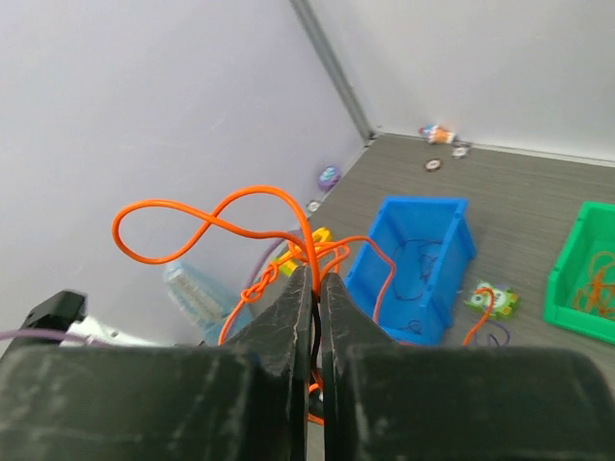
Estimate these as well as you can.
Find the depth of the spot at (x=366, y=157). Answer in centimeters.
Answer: 105.6 cm
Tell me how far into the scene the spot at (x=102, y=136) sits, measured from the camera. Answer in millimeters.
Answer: 750 mm
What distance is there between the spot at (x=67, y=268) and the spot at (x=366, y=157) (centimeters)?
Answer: 70.2 cm
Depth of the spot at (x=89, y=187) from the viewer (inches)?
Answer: 29.9 in
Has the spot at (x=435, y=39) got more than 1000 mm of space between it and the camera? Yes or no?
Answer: no
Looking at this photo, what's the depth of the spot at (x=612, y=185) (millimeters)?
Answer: 665 mm
